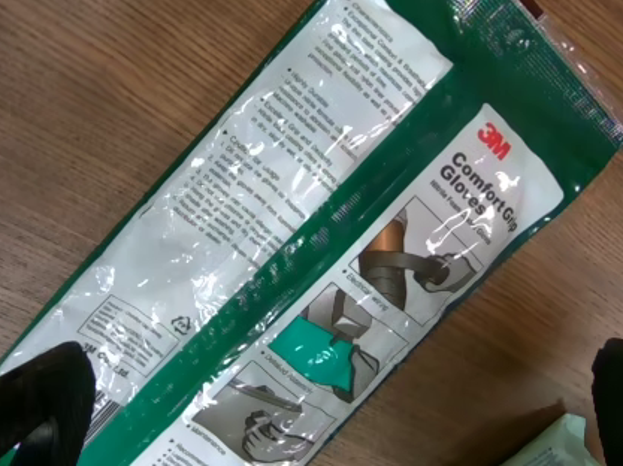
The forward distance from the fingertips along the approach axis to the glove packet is 3.9 inches.
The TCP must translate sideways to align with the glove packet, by 0.5 inches to the left.
